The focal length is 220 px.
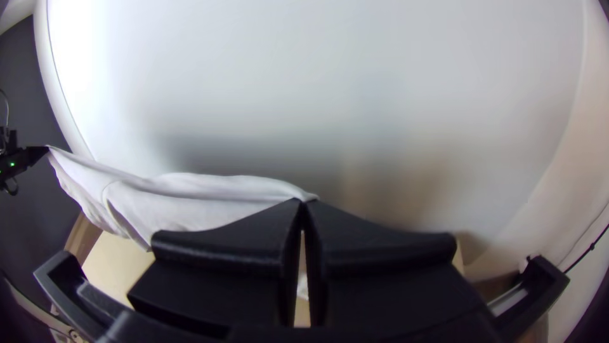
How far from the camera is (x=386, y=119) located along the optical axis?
33.0cm

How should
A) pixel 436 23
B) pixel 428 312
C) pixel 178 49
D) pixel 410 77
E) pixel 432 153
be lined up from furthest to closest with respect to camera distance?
pixel 432 153 → pixel 178 49 → pixel 410 77 → pixel 436 23 → pixel 428 312

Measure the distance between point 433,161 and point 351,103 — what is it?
0.647 feet

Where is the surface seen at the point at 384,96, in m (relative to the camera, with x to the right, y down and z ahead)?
(0.122, -0.073, 0.307)

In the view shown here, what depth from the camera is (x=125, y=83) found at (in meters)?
0.372

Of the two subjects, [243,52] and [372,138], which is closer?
[243,52]

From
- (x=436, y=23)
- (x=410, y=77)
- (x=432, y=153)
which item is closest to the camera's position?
(x=436, y=23)

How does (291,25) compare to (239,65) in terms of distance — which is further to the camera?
(239,65)

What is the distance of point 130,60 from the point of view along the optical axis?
13.12 inches

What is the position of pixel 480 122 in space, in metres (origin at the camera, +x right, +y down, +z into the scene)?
(0.308, -0.040, 0.286)

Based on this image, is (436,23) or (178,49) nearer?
(436,23)

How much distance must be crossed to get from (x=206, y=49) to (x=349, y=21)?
22.9cm

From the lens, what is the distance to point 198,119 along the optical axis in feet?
1.304

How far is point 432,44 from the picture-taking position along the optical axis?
24.0 cm

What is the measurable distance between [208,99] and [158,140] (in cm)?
21.7

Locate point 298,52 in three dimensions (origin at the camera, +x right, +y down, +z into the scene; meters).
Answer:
(-0.007, -0.133, 0.293)

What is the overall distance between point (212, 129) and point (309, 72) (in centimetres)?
22.3

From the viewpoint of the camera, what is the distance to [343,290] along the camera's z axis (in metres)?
0.035

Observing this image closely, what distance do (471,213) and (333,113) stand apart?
1.531ft

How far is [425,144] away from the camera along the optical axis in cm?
34.1

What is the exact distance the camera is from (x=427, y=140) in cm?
33.4

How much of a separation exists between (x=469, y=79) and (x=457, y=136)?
0.108 metres

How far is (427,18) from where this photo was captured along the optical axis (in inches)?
8.65
